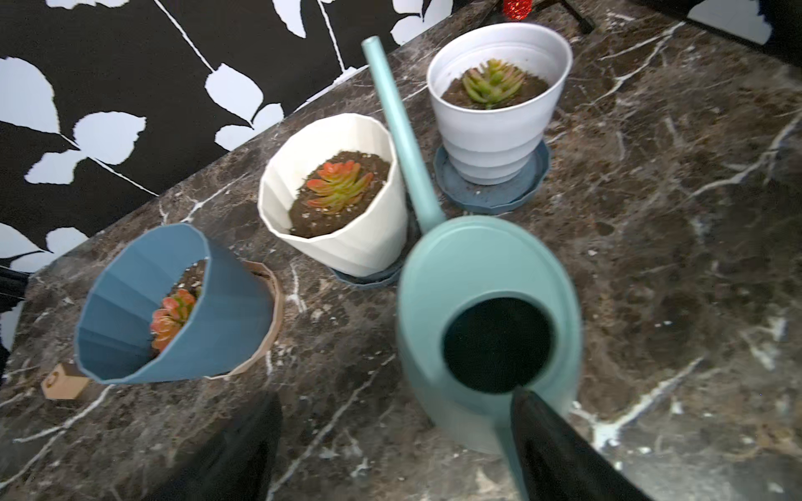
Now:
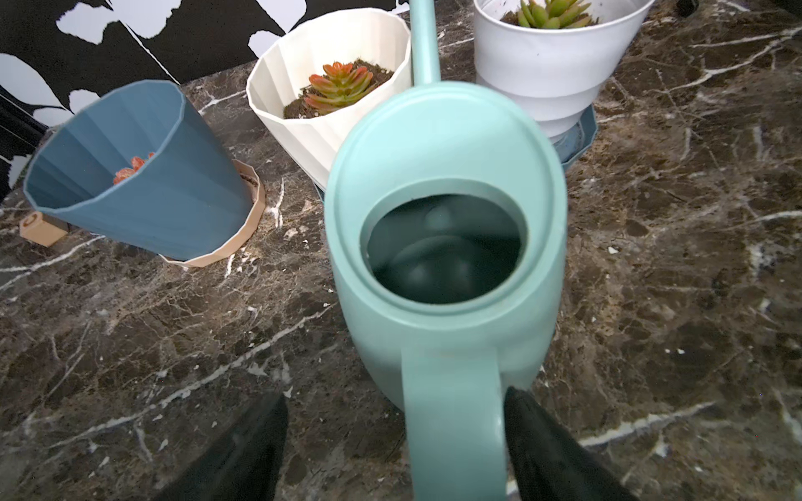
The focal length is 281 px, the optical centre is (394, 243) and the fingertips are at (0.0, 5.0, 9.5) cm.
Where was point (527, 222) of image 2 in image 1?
[551, 314]
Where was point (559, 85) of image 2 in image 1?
[515, 139]
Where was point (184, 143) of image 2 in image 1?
[219, 279]
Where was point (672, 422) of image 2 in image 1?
[678, 383]
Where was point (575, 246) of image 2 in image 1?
[563, 257]
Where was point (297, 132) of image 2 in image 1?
[321, 245]
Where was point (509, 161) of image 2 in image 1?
[523, 269]
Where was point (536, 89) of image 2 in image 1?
[497, 145]
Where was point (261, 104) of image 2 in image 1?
[275, 222]
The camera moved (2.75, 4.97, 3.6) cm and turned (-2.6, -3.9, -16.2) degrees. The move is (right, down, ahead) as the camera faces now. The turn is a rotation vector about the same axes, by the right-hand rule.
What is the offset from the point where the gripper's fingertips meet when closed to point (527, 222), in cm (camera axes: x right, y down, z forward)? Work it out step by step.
In image 1: (551, 314)
Lens distortion: small
With the camera's turn undone = (551, 314) rotated by (2.6, 3.9, 16.2) degrees = (549, 348)
Parallax in y = 348 - 222 = 126 px
Pixels from centre = 348 - 243 = 105 px
Depth = (focal length × move down - pixels from centre × move ahead) / parallax = (281 × 4.97 - 105 × 3.6) / 126 = (1396.57 - 378) / 126 = 1018.57 / 126 = 8.1 cm
Right of the camera = (x - centre x) × depth / focal length = (527 - 394) × 8.1 / 281 = 3.8 cm
Down from the camera = (y - centre y) × depth / focal length = (222 - 243) × 8.1 / 281 = -0.6 cm
Offset = (right, down, depth) - fingertips = (3.8, -0.6, 8.1) - (0.0, 5.0, 9.5) = (3.8, -5.6, -1.4) cm
Between the fingers? no
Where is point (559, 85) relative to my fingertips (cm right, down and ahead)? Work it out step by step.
In image 1: (515, 139)
Lens distortion: small
With the camera's turn undone = (515, 139) rotated by (2.6, 3.9, 16.2) degrees = (568, 163)
Parallax in y = 163 - 85 = 78 px
Pixels from centre = 163 - 243 = -80 px
Depth = (focal length × move down - pixels from centre × move ahead) / parallax = (281 × 4.97 - (-80) × 3.6) / 78 = (1396.57 - (-288)) / 78 = 1684.57 / 78 = 21.6 cm
Right of the camera ≈ 12.8 cm
Down from the camera ≈ -11.3 cm
Offset = (right, down, depth) - fingertips = (12.8, -11.3, 21.6) - (0.0, 5.0, 9.5) = (12.8, -16.3, 12.1) cm
Between the fingers? no
